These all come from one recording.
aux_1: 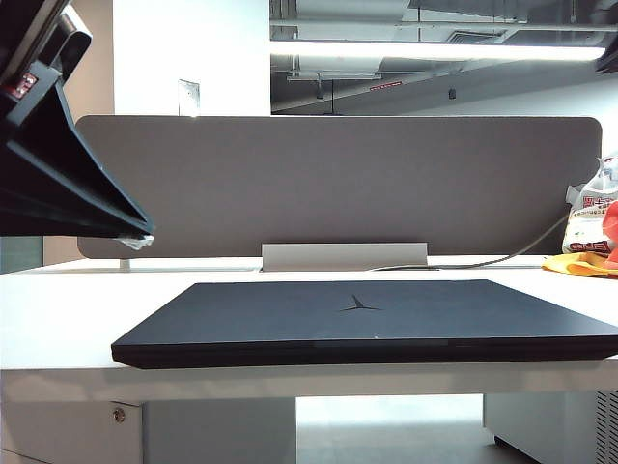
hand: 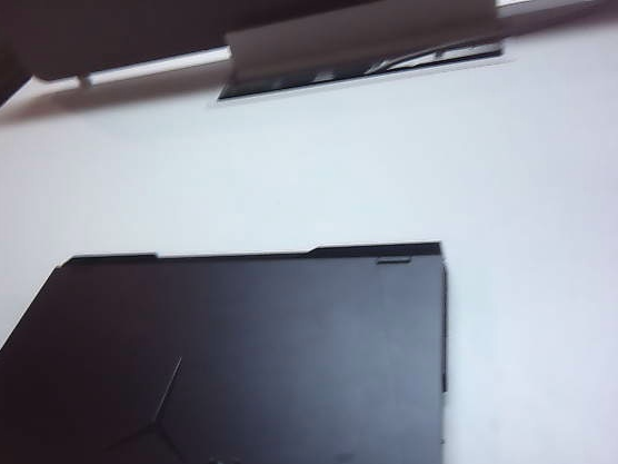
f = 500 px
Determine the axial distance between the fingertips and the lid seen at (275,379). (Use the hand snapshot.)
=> 18.4 centimeters
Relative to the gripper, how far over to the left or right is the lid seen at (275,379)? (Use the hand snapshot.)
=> 0.9 centimeters to the right
